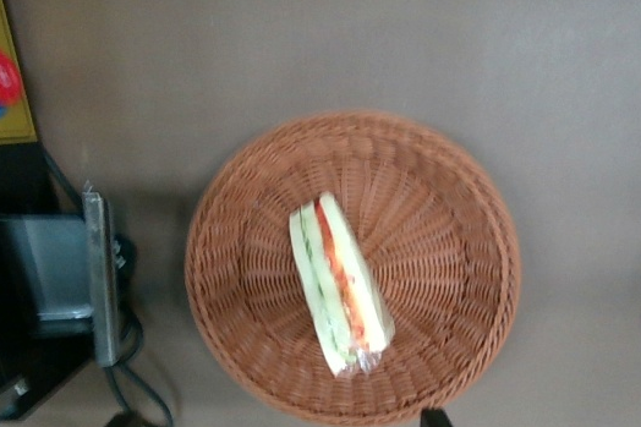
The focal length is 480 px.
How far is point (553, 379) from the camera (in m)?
0.491
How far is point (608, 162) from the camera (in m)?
0.423
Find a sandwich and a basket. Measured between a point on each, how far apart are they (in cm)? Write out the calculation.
Sandwich: pixel (340, 286), depth ≈ 37.6 cm
Basket: pixel (242, 195), depth ≈ 41.7 cm
Gap across the image ≈ 11.6 cm
Depth gap = 41.7 - 37.6 = 4.1 cm
Straight-line distance = sqrt(gap across the image^2 + depth gap^2) = sqrt(11.6^2 + 4.1^2) = 12.3 cm
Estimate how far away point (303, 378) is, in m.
0.477
